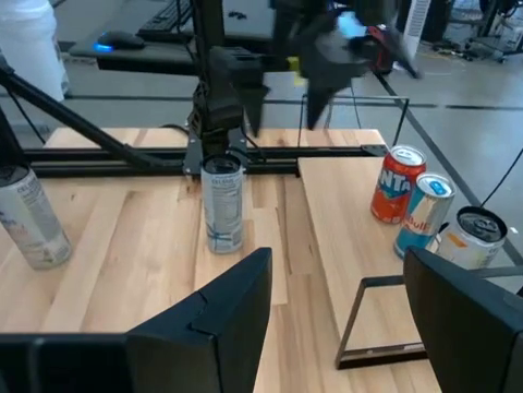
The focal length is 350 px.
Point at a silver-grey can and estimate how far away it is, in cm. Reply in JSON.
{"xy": [10, 186], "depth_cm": 42.0}
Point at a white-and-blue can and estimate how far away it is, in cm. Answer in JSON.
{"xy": [432, 198], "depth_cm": 45.2}
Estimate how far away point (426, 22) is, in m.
4.246
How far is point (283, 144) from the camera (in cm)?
82.8
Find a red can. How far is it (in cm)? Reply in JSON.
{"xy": [404, 159], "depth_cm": 52.8}
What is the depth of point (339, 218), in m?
0.593
